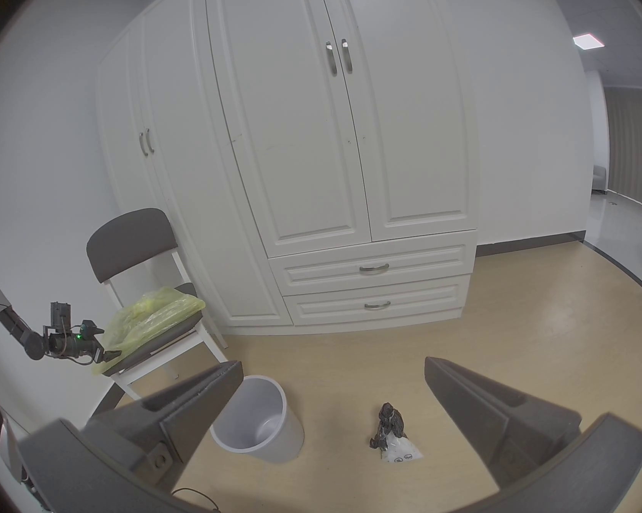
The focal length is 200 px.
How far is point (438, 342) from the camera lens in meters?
0.716

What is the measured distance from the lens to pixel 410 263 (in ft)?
2.249

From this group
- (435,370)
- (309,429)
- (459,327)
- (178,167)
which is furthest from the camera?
(459,327)

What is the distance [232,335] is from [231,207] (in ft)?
2.477

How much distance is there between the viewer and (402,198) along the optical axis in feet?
1.970

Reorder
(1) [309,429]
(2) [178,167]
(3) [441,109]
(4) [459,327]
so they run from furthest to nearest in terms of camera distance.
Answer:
(4) [459,327], (2) [178,167], (1) [309,429], (3) [441,109]

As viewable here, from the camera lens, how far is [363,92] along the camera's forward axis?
1.553ft

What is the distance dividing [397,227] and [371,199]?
5.19 inches

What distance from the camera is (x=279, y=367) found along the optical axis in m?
0.800

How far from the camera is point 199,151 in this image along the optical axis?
60.7 centimetres

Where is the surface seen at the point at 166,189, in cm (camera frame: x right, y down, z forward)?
(-64.6, -28.1, 68.7)

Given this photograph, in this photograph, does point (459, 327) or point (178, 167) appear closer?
point (178, 167)

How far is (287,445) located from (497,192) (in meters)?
1.661

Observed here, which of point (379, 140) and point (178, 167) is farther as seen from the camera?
point (178, 167)

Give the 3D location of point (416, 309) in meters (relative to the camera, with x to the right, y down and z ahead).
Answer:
(0.410, 0.226, 0.785)

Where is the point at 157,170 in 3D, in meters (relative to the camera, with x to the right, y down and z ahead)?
(-0.678, -0.360, 0.652)

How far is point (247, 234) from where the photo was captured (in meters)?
0.732

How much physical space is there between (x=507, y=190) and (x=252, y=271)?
5.220ft

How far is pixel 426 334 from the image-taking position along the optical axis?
0.775 m

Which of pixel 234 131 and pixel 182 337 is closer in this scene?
pixel 182 337

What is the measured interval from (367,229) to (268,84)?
0.569 m

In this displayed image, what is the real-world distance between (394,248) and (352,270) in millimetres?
175

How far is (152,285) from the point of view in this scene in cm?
108.8
